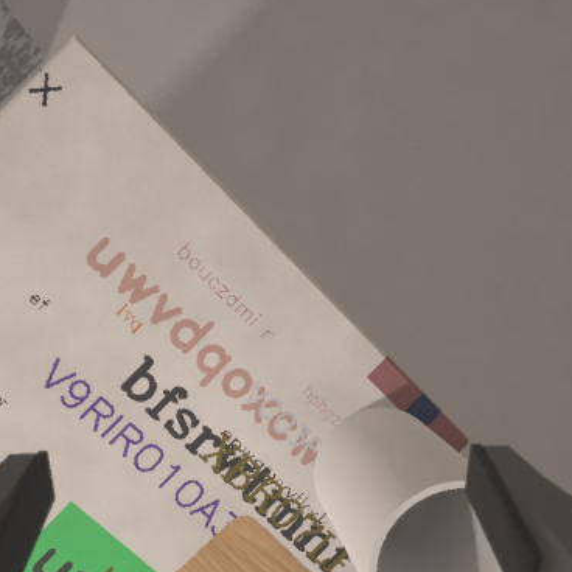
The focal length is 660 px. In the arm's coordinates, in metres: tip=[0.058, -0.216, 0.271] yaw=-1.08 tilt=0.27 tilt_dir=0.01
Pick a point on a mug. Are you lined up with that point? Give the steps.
Mug: at (428, 543)
Where the gripper would land: (198, 301)
Gap right in the picture ≈ 0.106 m
Gap up in the picture ≈ -0.117 m
Picture right, in the arm's axes = (cos(yaw), sin(yaw)) = (cos(-1.08), sin(-1.08)) = (0.471, -0.882)
Picture up, in the arm's axes = (-sin(yaw), cos(yaw)) = (0.882, 0.471)
Move = gap right · picture right + gap up · picture up = 0.106 · (0.471, -0.882) + (-0.117) · (0.882, 0.471) = (-0.053, -0.149) m
Goal = tip + move = (0.058, -0.216) + (-0.053, -0.149) = (0.005, -0.365) m
Length of the move = √((-0.053)² + (-0.149)²) = 0.158 m
Lined up (within 0.02 m)? 0.158 ≥ 0.02, so no
